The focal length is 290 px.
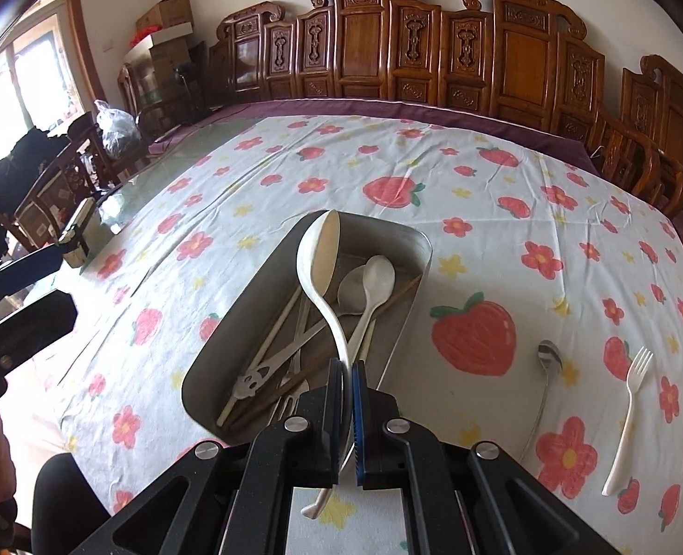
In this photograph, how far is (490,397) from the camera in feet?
0.605

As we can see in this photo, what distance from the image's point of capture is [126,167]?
1.246 meters

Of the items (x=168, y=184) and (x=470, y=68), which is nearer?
(x=168, y=184)

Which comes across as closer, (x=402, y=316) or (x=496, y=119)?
(x=402, y=316)

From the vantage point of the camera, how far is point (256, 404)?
20.3cm

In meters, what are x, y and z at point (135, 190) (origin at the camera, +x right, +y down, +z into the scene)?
(-0.502, -0.223, 0.546)

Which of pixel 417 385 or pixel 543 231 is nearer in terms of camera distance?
pixel 417 385

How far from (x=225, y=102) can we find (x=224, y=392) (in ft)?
6.092

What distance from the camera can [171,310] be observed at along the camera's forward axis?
0.278 metres

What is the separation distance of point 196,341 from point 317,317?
123mm

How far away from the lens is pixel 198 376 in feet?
0.574

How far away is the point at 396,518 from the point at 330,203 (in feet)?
1.129

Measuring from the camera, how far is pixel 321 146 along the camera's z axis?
49.4cm

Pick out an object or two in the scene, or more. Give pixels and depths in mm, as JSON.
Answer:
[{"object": "grey metal tray", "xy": [410, 244], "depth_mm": 242}, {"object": "white plastic ladle", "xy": [317, 259], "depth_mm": 153}]

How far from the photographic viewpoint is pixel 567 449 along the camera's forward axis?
14.0 centimetres

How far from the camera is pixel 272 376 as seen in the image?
8.52 inches

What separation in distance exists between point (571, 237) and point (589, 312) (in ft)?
0.406

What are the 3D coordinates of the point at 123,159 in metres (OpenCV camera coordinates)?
(-1.276, -0.724, 1.210)
